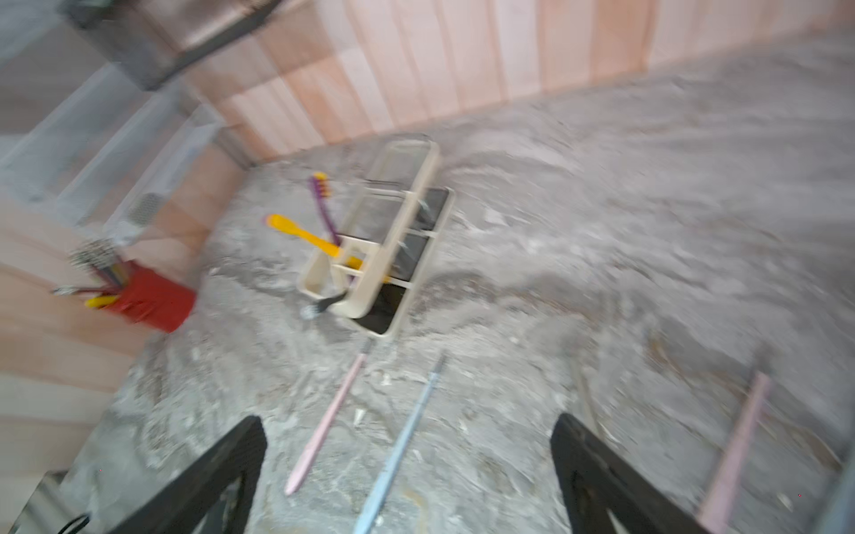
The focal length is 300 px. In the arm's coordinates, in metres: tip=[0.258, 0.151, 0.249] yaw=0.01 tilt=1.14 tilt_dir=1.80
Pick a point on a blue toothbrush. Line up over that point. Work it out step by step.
Blue toothbrush: at (402, 443)
Spot straight below the gripper: (521, 475)
Offset right in the image ≈ -0.120 m
Offset up in the image ≈ 0.028 m
Image right, in the arm's axes = (cos(yaw), sin(yaw)) = (cos(0.01), sin(0.01)) = (1.000, 0.010)
Image up, in the arm's axes = (-sin(yaw), cos(yaw)) = (-0.010, 1.000)
Move = offset right · image right + offset up · image up = -0.120 · (1.000, 0.010) + 0.028 · (-0.010, 1.000) = (-0.120, 0.027) m
Goal = tip + move = (0.258, 0.151) + (-0.120, 0.027) = (0.138, 0.178) m
Length of the move = √((-0.120)² + 0.027²) = 0.123 m
Lined up before moving (within 0.02 m)? 0.123 ≥ 0.02, so no
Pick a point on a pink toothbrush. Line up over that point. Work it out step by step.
Pink toothbrush: at (324, 425)
Spot straight below the gripper: (521, 475)
Offset right in the image ≈ -0.229 m
Offset up in the image ≈ 0.051 m
Image right, in the arm's axes = (cos(yaw), sin(yaw)) = (cos(0.01), sin(0.01)) = (1.000, 0.010)
Image up, in the arm's axes = (-sin(yaw), cos(yaw)) = (-0.010, 1.000)
Move = offset right · image right + offset up · image up = -0.229 · (1.000, 0.010) + 0.051 · (-0.010, 1.000) = (-0.230, 0.049) m
Goal = tip + move = (0.258, 0.151) + (-0.230, 0.049) = (0.028, 0.200) m
Length of the move = √((-0.230)² + 0.049²) = 0.235 m
Lined up before moving (within 0.02 m)? 0.235 ≥ 0.02, so no
